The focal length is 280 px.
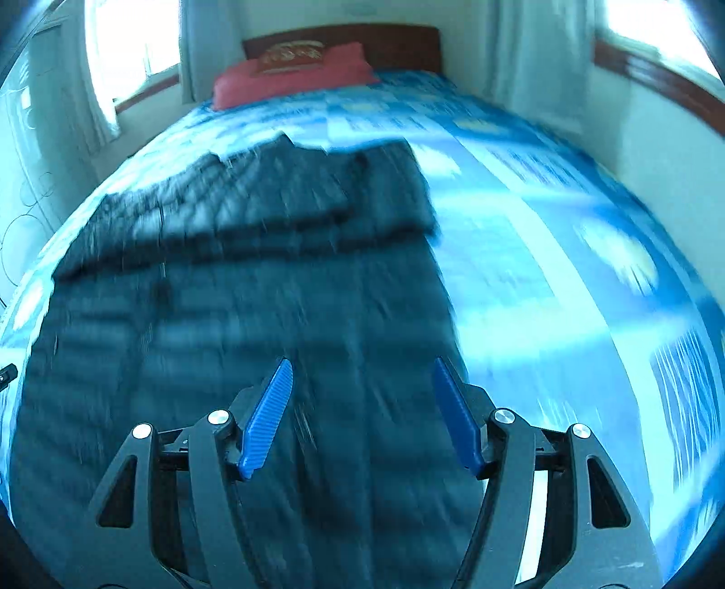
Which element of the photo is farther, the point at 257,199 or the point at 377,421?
the point at 257,199

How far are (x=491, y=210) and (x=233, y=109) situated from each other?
47.12 inches

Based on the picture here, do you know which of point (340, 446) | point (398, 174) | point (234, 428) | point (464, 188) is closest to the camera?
point (234, 428)

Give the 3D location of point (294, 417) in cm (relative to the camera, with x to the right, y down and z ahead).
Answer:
(-4.3, 7.7, 15.9)

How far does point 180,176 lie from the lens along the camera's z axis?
32.3cm

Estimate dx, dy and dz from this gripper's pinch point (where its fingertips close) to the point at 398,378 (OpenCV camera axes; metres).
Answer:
(0.021, 0.018, 0.043)

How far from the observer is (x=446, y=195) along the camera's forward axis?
0.328 m

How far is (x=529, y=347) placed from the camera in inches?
7.38

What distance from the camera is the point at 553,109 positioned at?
0.418 meters

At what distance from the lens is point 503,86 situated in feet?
1.835

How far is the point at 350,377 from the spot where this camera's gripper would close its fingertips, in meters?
0.050

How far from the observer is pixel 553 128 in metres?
0.453

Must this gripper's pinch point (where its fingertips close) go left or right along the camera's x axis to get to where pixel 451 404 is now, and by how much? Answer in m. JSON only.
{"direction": "right", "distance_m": 0.029}

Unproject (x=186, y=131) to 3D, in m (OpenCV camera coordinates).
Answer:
(-0.701, -0.643, 0.811)

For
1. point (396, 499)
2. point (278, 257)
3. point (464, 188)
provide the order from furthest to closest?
point (464, 188) → point (278, 257) → point (396, 499)

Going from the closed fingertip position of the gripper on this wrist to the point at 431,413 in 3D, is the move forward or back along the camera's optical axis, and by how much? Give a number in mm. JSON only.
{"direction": "forward", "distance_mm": 27}

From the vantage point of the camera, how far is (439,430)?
149mm

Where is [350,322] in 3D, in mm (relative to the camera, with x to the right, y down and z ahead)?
(-9, 21, 201)

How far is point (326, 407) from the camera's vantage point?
6.39 inches

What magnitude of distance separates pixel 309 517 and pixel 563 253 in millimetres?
331

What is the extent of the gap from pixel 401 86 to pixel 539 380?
4.292ft

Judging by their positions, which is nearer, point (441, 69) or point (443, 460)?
point (443, 460)

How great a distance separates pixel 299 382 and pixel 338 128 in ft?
1.816

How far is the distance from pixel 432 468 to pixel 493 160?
1.544 feet

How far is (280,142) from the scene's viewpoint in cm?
41.5

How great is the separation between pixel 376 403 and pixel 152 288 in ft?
0.801
